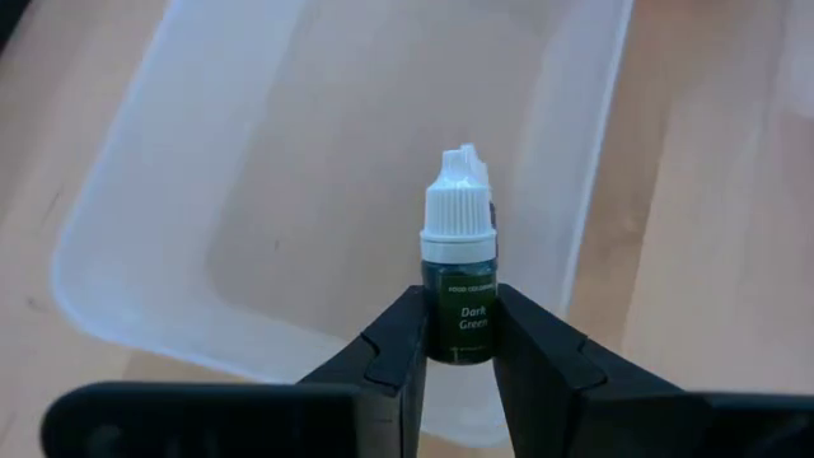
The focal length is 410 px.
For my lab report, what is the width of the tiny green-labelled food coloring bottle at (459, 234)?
Somewhere near 17 millimeters.
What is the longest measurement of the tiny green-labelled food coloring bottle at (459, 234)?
Around 49 millimeters, longest side.
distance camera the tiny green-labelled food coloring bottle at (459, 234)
I'd say 92 millimeters.
